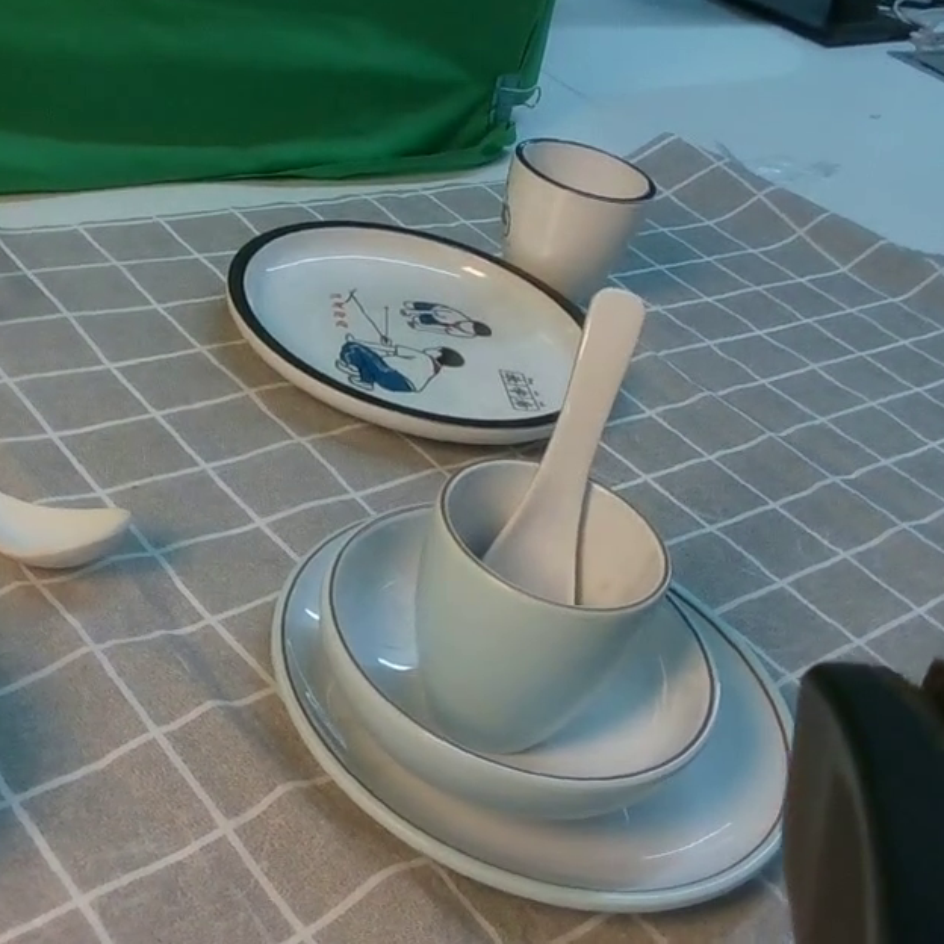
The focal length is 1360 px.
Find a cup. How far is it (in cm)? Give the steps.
Pixel: (522, 654)
Opposite edges: (417, 577), (625, 648)
Apparent size = √((625 − 417)² + (648 − 577)²) = 220 px
Actual size ≈ 6.4 cm
Depth = focal length × actual size / apparent size = 1360 × 6.4 / 220 = 39.6 cm
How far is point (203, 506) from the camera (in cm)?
53.3
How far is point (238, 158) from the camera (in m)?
0.79
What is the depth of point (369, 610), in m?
0.46
